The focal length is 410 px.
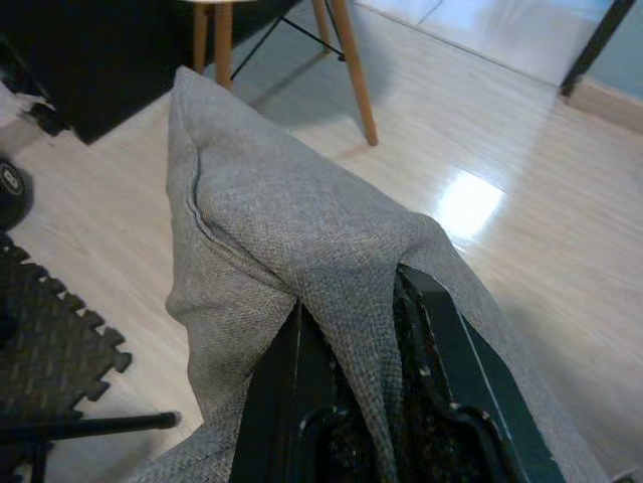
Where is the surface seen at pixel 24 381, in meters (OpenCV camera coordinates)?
(-0.479, 0.227, 0.651)

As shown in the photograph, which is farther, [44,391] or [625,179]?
[625,179]

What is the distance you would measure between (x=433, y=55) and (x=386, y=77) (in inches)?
6.22

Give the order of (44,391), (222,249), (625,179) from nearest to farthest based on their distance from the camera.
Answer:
(222,249) → (44,391) → (625,179)

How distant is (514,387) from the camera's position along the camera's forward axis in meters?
0.063

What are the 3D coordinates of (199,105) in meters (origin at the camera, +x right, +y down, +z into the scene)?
(-0.056, -0.061, 0.185)

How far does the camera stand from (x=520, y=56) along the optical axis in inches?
41.78

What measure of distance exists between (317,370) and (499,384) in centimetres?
2.8

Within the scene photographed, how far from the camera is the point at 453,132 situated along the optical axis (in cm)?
91.2

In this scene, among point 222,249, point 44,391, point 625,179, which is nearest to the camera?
point 222,249

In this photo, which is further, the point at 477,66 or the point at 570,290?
the point at 477,66

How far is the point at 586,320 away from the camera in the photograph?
70.3cm

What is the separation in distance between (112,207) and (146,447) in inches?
17.91

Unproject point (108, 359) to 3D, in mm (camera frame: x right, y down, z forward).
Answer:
(-360, 200, 678)

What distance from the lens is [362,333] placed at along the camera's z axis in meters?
0.069

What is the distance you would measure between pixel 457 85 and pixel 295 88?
39.3 cm

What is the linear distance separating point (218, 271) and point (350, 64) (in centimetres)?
71.6

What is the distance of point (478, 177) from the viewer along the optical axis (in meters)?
0.851

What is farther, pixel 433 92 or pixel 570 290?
pixel 433 92

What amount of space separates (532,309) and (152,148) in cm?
82.3

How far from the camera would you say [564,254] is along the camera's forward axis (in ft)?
2.527

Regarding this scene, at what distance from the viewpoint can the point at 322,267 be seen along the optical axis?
81 mm

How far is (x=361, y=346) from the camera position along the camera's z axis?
0.068m
